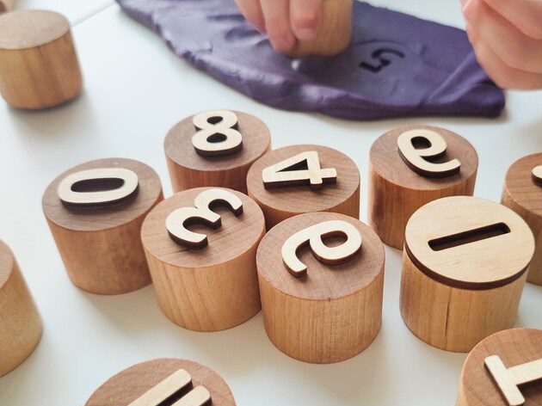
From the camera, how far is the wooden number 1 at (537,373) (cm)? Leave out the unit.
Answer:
26.2
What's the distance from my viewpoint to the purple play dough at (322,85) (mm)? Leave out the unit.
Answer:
394
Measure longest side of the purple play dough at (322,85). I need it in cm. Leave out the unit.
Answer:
15.4
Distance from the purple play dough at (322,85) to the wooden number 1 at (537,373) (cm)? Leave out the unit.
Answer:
17.3
